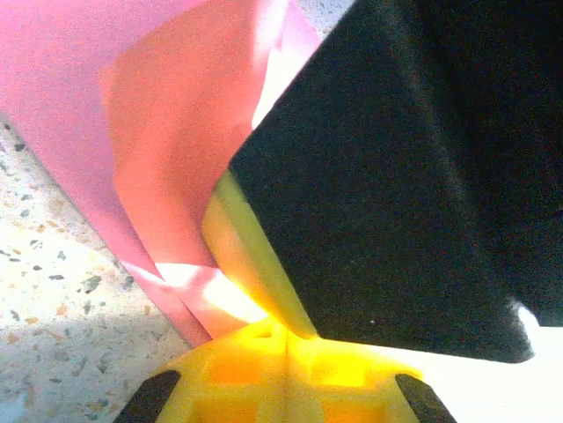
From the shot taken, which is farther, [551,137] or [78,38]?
[78,38]

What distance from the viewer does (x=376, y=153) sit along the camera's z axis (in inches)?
1.84

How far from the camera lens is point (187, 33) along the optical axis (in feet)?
0.347

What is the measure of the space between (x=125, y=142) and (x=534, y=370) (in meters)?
0.162

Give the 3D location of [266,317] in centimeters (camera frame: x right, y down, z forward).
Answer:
(-0.4, 2.8, 8.9)

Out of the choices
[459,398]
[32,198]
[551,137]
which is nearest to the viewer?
[551,137]

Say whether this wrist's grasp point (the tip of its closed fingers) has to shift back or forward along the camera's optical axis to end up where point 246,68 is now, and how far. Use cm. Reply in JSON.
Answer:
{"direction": "forward", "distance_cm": 1.8}

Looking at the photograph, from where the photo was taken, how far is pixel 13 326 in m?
0.075

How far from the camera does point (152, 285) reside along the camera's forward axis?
0.285 feet

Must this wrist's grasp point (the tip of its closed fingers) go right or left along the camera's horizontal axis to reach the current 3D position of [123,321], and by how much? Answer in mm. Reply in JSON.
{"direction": "left", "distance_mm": 40}

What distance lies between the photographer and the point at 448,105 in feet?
0.145

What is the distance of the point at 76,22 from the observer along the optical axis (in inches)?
3.70

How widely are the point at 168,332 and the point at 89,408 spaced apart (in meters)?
0.023

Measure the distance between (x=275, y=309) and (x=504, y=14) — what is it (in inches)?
2.27

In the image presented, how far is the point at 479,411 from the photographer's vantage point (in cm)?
11.5

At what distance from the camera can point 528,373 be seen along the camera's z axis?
12.6cm

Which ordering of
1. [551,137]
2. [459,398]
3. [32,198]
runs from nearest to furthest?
[551,137]
[32,198]
[459,398]

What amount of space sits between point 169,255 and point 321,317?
4.7 centimetres

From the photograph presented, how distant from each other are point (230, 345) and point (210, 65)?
0.082m

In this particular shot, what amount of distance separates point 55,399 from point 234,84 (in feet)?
0.311

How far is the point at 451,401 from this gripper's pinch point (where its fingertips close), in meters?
0.064

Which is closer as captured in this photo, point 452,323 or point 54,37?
point 452,323

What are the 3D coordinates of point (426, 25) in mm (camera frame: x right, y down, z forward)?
(18, -23, 42)

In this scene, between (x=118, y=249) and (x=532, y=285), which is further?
(x=118, y=249)

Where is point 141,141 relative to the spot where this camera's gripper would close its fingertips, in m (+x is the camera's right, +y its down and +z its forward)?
(-0.040, -0.053, 0.001)

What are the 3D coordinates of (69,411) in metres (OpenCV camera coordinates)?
(-0.047, 0.044, 0.075)

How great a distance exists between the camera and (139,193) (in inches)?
3.56
